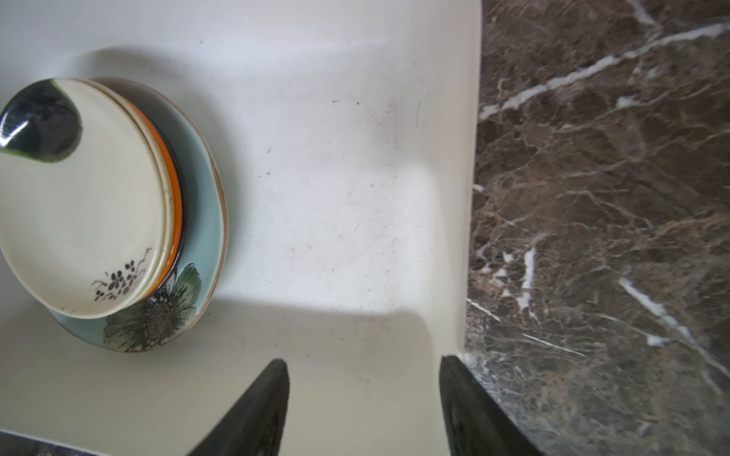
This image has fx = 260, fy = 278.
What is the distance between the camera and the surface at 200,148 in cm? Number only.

17.9

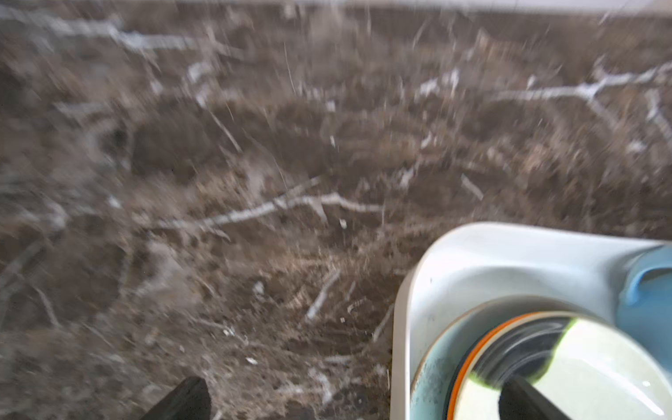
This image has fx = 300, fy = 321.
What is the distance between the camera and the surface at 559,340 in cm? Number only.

18.2

